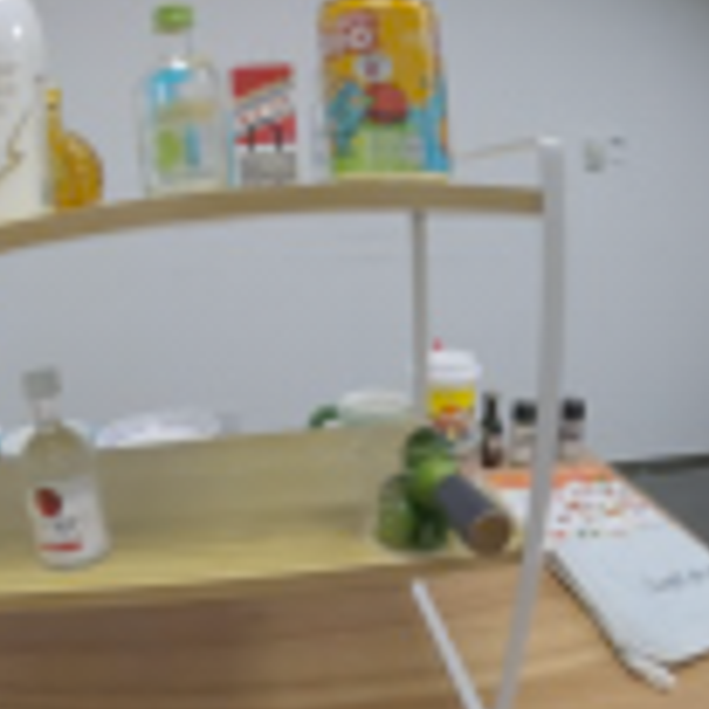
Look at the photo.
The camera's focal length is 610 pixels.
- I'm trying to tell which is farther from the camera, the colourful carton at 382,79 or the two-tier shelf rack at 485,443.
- the two-tier shelf rack
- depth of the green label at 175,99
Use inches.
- 9.1 inches
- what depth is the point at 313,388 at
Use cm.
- 218.5 centimeters
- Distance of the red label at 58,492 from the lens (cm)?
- 24.9 centimeters
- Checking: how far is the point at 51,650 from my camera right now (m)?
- 0.407 meters
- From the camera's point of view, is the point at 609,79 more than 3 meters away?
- no
